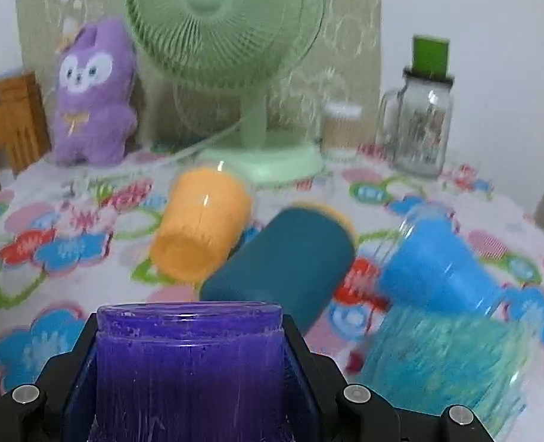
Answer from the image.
less depth (pixel (61, 341) vs pixel (316, 157)): Pixel (61, 341).
farthest of pixel (204, 387) and pixel (280, 83): Pixel (280, 83).
pixel (204, 387) / pixel (61, 341) distance: 18.1cm.
